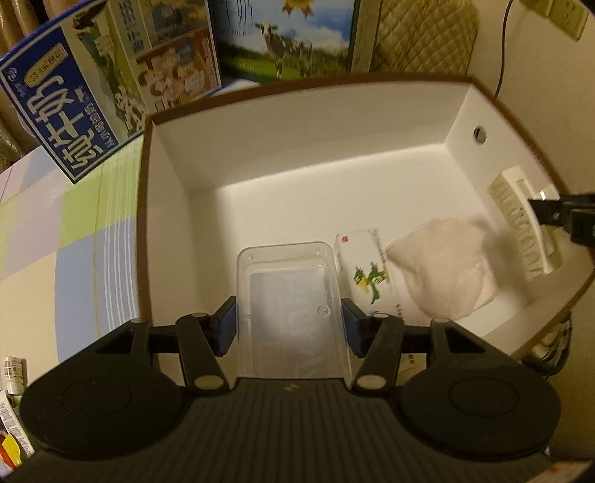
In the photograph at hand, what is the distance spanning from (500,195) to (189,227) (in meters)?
0.281

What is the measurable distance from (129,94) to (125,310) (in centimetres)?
27.0

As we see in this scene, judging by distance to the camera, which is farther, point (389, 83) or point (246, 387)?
point (389, 83)

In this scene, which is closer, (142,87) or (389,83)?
(389,83)

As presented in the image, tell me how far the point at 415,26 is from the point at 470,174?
37.3cm

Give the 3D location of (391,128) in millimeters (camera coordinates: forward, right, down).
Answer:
(281, 113, -120)

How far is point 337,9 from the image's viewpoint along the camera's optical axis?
23.6 cm

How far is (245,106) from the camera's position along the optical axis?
21.2 cm

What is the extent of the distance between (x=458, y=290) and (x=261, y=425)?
19.8 cm

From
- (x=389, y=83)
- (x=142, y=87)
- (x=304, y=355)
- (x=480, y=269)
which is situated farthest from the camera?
(x=142, y=87)

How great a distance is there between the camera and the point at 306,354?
0.414ft

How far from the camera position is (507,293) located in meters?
0.229

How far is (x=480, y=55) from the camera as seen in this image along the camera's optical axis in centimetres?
46.9

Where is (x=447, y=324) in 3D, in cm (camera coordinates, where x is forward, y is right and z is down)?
(8.6, 5.7, 3.2)

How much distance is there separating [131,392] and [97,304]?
249mm

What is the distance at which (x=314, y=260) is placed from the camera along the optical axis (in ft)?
0.505

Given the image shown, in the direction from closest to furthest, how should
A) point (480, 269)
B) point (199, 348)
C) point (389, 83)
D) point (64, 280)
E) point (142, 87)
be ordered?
point (199, 348) → point (480, 269) → point (389, 83) → point (64, 280) → point (142, 87)

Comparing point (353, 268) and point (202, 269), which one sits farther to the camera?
point (202, 269)

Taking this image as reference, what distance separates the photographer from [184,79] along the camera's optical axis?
332 millimetres

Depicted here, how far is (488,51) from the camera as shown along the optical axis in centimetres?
43.9

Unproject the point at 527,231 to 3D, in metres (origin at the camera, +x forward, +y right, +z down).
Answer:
(0.151, 0.175, -0.004)

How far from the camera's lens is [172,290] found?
16.6 centimetres

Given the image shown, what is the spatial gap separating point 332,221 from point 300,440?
24.1 centimetres
